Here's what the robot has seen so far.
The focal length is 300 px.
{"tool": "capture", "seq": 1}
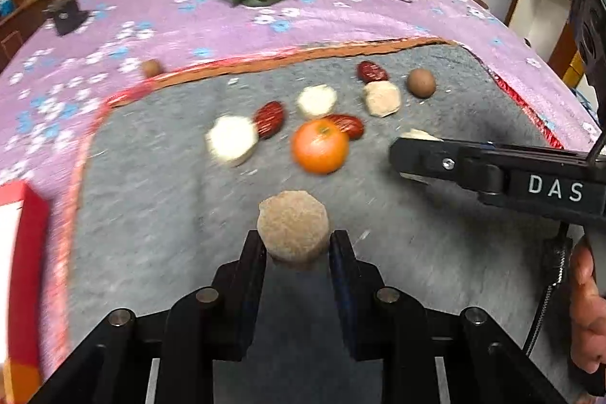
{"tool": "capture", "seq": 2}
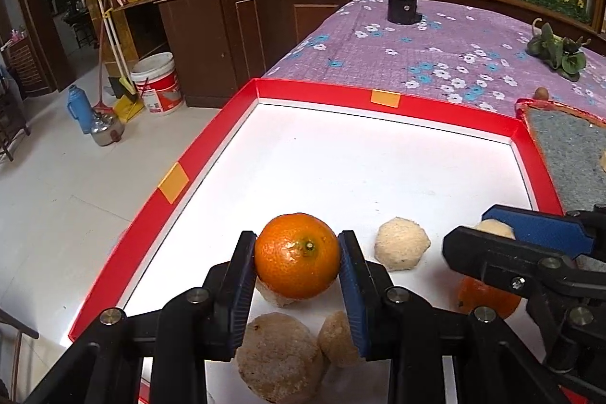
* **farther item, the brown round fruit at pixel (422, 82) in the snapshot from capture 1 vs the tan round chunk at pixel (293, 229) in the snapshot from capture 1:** the brown round fruit
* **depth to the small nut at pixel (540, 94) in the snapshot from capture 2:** 11.0 inches
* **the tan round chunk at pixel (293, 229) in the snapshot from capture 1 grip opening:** 1.0 inches
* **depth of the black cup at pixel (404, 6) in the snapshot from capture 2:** 19.1 inches
